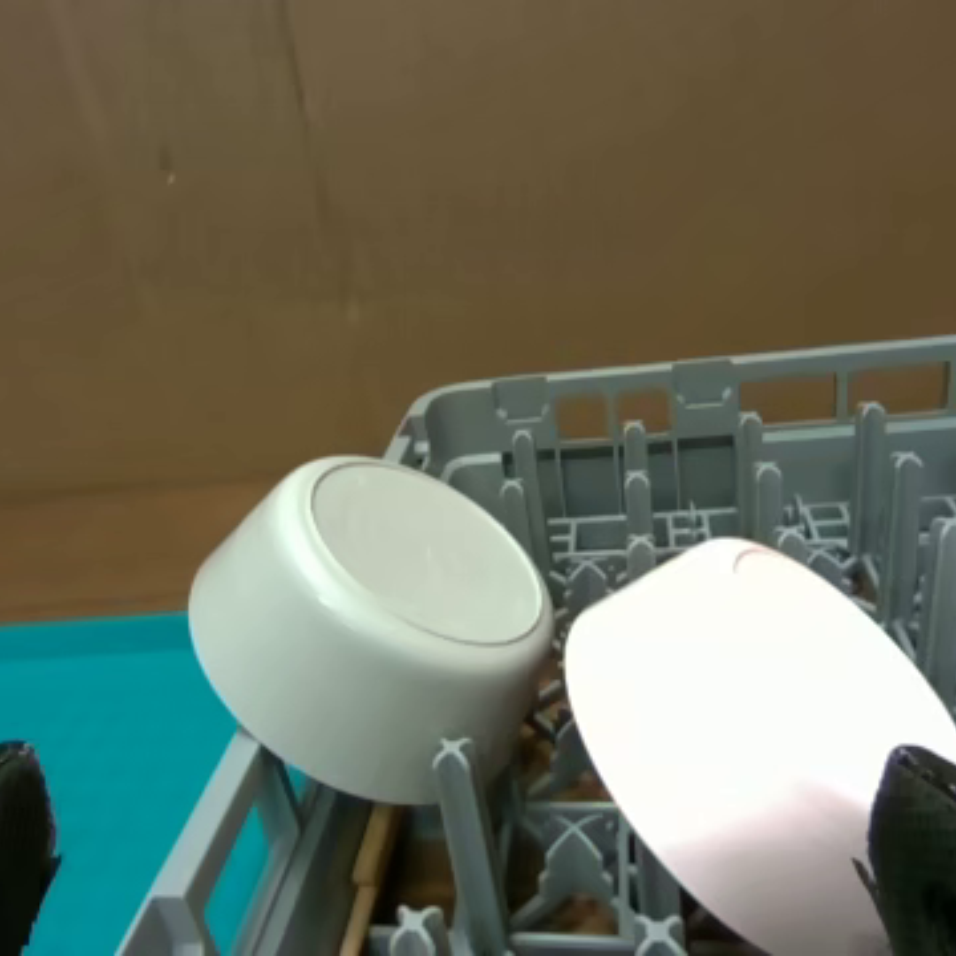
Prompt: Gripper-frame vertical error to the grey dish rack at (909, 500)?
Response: down by 8.9 centimeters

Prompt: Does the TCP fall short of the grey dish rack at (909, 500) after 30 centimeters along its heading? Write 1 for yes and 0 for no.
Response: 0

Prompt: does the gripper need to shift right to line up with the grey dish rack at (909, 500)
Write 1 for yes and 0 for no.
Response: 1

